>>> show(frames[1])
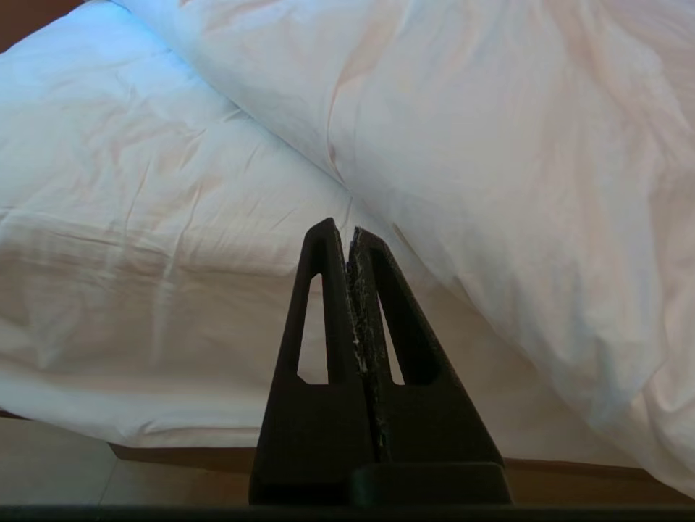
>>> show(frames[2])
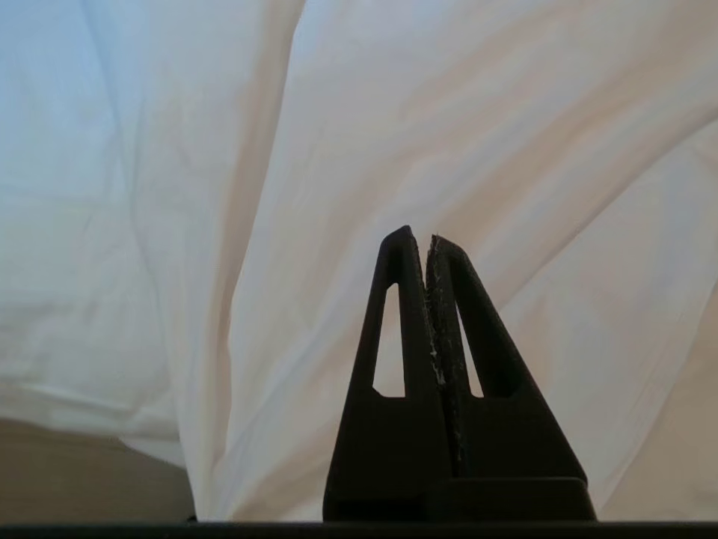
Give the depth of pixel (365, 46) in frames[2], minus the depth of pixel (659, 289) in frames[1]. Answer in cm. 5.2
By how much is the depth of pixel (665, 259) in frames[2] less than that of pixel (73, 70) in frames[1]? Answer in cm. 29.5
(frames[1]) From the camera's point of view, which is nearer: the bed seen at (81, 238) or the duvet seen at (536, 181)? duvet
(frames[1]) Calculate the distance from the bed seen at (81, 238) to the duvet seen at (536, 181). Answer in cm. 34.9
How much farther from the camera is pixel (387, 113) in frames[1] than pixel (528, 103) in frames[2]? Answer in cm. 5.1
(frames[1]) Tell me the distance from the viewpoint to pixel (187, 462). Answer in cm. 73.3
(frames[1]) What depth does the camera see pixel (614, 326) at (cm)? 25.1
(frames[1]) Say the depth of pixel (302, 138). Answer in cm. 37.5
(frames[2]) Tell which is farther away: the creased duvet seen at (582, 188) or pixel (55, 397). pixel (55, 397)
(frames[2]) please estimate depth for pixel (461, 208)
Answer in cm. 27.5
